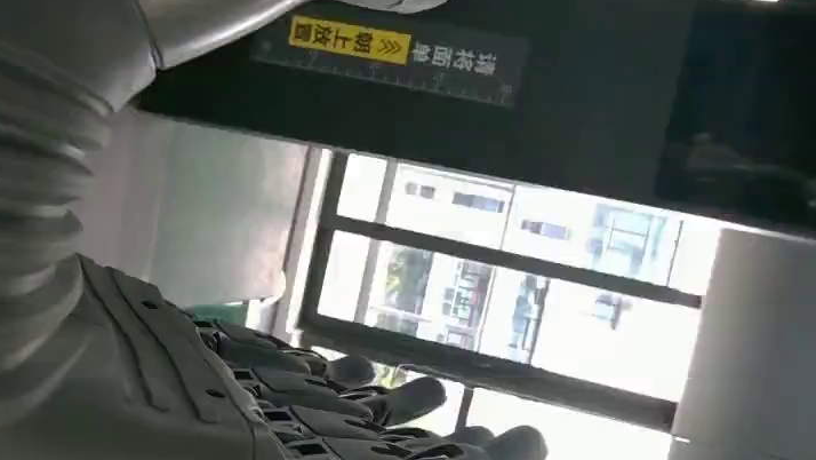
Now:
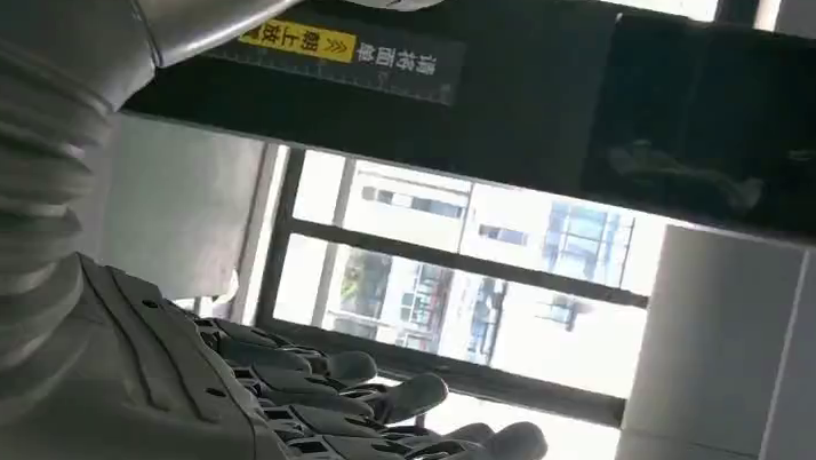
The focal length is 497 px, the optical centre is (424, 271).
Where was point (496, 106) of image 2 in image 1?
[560, 107]
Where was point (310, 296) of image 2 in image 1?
[353, 292]
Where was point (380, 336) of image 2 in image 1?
[420, 332]
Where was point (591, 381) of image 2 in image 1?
[638, 383]
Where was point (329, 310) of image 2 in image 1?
[372, 306]
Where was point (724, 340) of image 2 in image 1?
[784, 343]
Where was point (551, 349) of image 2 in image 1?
[595, 348]
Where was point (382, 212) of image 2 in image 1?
[424, 207]
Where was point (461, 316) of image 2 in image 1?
[502, 312]
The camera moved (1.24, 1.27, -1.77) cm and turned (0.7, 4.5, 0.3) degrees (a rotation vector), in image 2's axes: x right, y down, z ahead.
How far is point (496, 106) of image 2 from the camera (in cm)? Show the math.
Same point in image 1: (560, 107)
Lens distortion: small
Without the rotation = (560, 107) rotated by (-0.7, -4.5, -0.3) degrees = (518, 116)
Parallax in x = 518 - 496 = 22 px
Pixels from centre = 518 - 424 = 94 px
Depth = (focal length * move right - pixels from centre * move ahead) / parallax = (497 * 1.24 - 94 * (-1.77)) / 22 = (616.28 - (-166.38)) / 22 = 782.66 / 22 = 35.6 cm
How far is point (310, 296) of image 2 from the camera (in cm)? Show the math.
Same point in image 1: (353, 292)
Lens distortion: small
Without the rotation = (353, 292) rotated by (-0.7, -4.5, -0.3) degrees = (313, 299)
Parallax in x = 313 - 310 = 3 px, too small to triangulate
Depth ~ 230.5 cm
